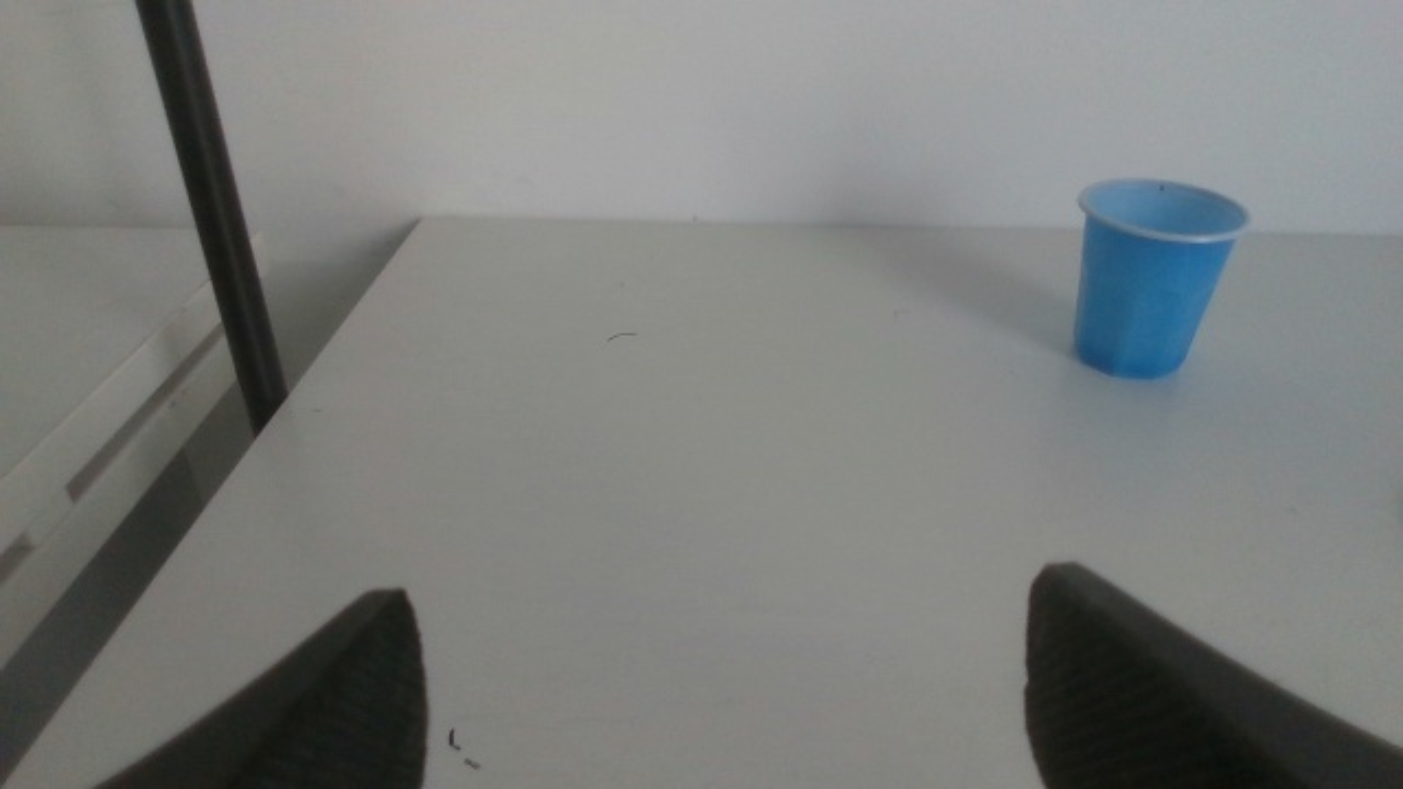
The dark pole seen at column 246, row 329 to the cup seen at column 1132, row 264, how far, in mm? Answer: 391 mm
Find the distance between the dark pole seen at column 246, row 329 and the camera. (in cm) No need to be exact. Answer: 44 cm
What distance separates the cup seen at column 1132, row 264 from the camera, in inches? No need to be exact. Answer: 17 in
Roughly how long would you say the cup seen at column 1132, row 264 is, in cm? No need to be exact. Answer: 9 cm
